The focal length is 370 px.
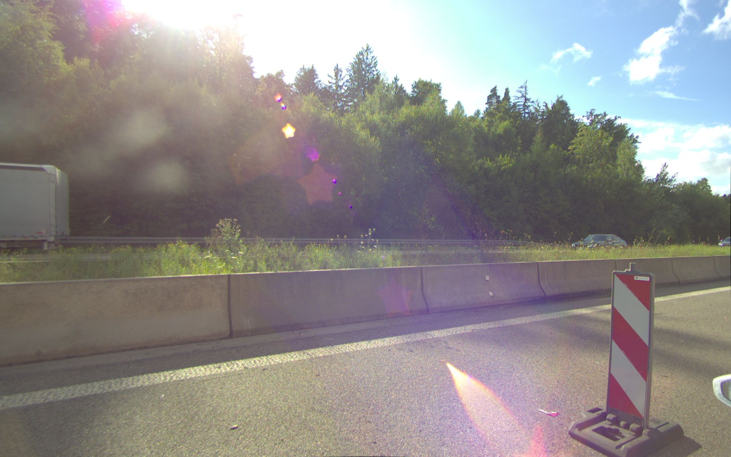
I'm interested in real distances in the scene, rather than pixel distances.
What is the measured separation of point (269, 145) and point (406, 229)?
14.3 metres

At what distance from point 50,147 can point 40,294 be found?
70.3 feet

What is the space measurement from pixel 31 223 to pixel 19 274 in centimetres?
1093

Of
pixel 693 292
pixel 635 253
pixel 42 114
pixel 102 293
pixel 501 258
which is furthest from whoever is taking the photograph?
pixel 42 114

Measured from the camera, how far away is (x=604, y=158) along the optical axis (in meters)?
48.2

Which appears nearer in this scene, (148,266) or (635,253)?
(148,266)

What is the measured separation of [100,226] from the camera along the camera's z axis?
14.0 metres

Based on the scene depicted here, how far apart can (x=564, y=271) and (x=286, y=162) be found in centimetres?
2242

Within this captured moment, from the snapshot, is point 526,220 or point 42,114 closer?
point 42,114

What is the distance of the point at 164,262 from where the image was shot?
19.1 feet

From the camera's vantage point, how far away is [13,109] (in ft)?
63.2

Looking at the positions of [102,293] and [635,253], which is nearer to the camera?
[102,293]

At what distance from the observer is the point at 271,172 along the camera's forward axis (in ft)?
87.8

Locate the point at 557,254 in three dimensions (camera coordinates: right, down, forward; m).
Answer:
(5.05, 0.59, 9.97)

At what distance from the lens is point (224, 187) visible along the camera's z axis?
2873 centimetres

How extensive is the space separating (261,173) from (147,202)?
743 centimetres

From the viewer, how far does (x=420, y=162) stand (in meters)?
32.9

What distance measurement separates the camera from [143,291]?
486 cm

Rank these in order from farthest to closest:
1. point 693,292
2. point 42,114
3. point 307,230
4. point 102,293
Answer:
1. point 307,230
2. point 42,114
3. point 693,292
4. point 102,293

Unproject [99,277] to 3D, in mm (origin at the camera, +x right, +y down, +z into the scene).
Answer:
(-3317, 549, 4634)

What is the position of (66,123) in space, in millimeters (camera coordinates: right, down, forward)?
(-17141, -5871, 21256)

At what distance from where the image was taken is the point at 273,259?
6.54 meters

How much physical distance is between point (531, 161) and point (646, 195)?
22.1 m
